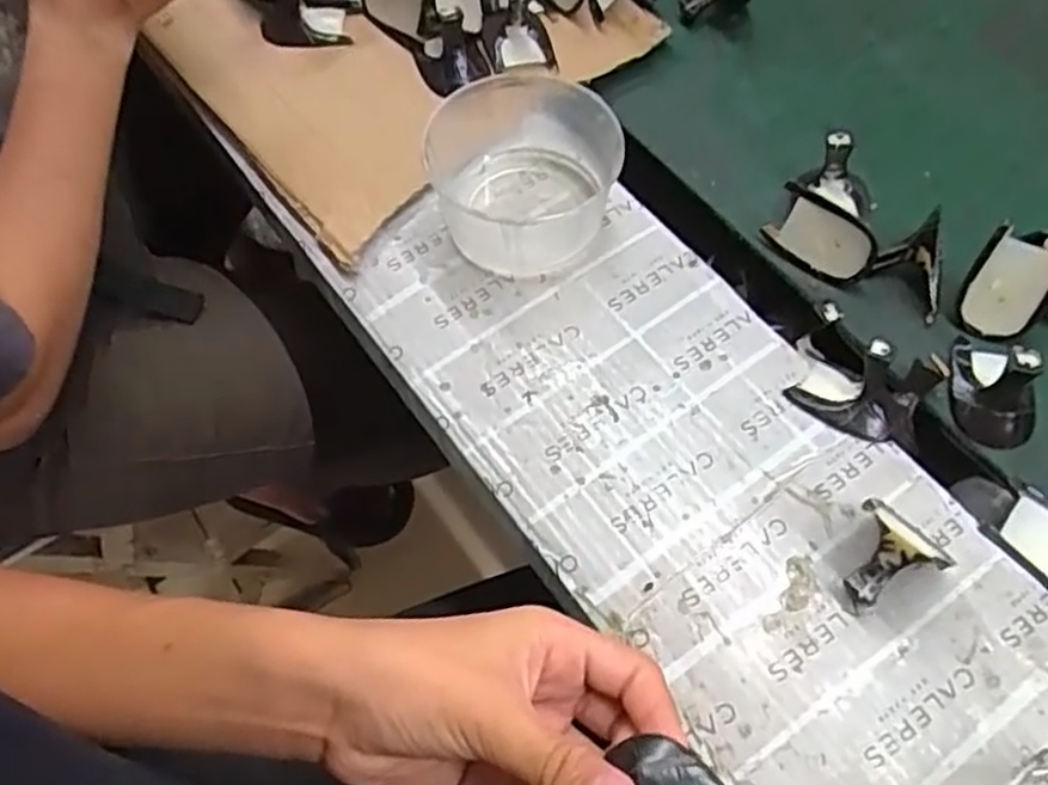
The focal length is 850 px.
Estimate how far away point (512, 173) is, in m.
0.49
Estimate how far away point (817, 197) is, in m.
0.52
